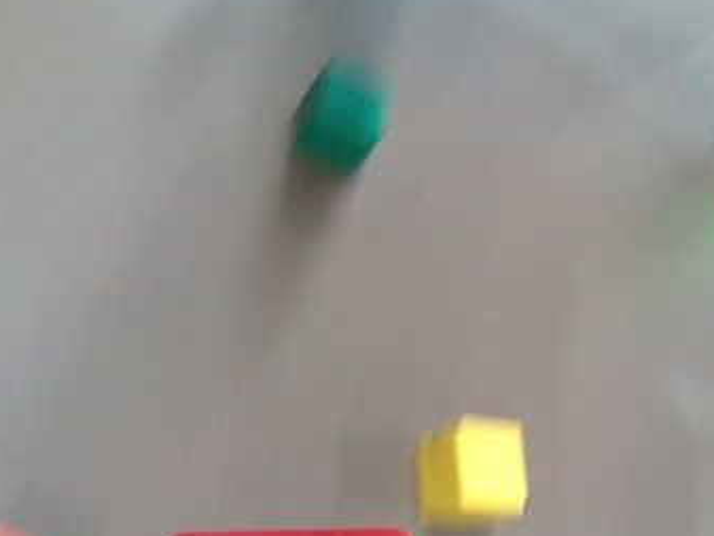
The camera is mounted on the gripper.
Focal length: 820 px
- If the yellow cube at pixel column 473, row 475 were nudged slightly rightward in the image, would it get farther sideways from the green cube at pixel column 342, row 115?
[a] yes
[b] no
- a
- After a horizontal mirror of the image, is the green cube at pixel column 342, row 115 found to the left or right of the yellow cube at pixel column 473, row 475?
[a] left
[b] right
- b
